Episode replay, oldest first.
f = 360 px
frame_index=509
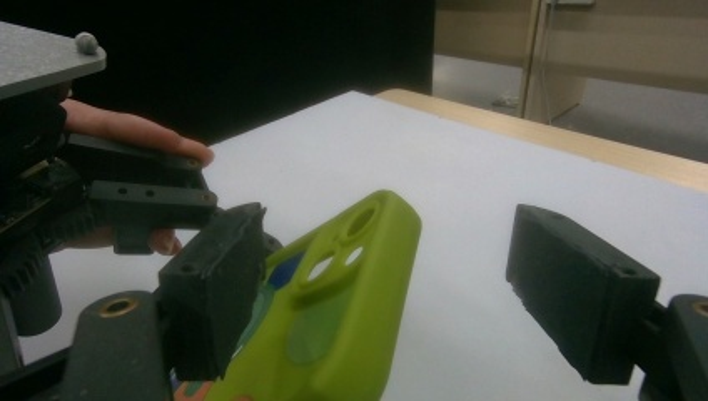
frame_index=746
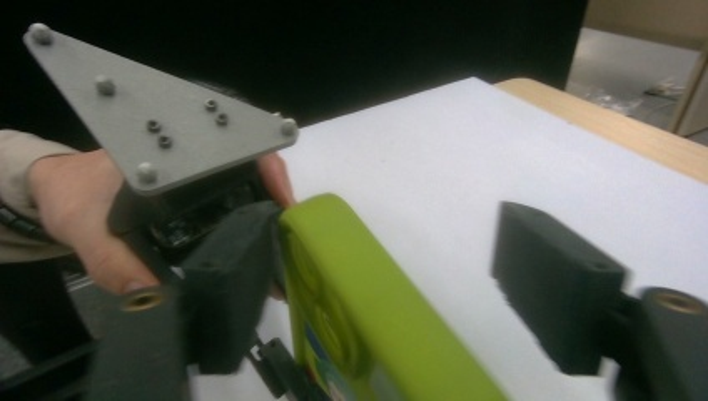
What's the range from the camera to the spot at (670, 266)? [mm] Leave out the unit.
265
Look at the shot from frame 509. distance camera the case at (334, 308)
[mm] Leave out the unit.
92
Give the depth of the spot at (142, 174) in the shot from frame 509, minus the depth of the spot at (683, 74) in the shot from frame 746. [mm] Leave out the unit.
-1664
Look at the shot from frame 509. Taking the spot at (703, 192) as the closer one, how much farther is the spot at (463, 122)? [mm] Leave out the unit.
209
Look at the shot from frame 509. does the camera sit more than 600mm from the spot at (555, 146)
no
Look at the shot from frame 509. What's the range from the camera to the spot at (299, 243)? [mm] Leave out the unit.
146
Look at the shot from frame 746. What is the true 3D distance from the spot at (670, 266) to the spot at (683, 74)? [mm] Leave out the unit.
2239
